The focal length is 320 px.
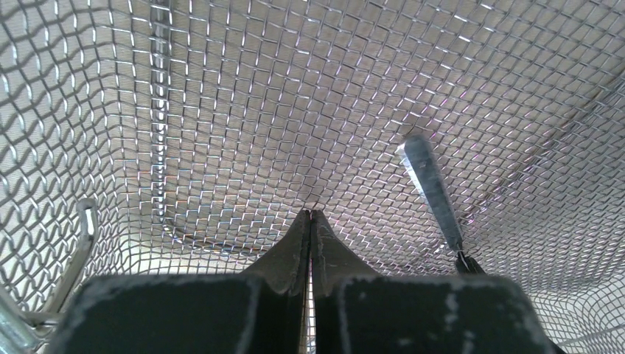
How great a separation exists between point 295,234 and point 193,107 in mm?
61

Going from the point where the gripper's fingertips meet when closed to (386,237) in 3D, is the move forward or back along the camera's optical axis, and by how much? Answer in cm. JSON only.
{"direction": "forward", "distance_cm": 4.2}

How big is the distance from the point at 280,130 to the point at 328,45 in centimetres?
3.9

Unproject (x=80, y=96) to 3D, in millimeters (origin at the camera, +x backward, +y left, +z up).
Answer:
(-102, 73, 25)

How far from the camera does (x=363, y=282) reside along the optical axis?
35 millimetres

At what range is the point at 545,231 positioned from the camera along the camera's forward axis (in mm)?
195

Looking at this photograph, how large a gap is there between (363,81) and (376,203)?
0.07 metres

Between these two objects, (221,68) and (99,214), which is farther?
(99,214)

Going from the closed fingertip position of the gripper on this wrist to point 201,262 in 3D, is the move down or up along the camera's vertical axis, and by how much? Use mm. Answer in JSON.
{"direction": "down", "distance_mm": 36}

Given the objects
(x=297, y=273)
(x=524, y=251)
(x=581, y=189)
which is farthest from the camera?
(x=524, y=251)

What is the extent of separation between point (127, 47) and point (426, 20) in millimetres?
97

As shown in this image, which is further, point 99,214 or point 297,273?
point 99,214

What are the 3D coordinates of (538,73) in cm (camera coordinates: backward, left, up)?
(-12.0, -8.6, 3.9)

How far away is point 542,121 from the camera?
13.6 centimetres

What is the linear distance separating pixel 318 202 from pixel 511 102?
3.78 inches

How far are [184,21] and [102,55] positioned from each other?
0.03m

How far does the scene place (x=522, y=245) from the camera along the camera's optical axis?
20.4cm

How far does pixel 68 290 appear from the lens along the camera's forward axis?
4.03 inches

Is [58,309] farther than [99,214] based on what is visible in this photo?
No

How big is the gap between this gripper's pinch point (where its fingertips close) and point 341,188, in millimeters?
23

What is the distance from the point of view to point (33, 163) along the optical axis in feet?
0.29

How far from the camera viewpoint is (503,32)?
10.8cm

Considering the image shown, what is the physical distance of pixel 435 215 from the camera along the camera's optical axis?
17.5 centimetres

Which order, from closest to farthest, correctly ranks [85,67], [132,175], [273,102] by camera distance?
[85,67], [273,102], [132,175]

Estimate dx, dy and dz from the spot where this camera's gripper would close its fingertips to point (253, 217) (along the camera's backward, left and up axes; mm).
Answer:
(-22, 29, -4)

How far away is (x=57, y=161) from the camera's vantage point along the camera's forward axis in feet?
0.33

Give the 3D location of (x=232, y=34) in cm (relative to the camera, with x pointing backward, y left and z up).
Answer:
(-10.4, 2.5, 4.6)
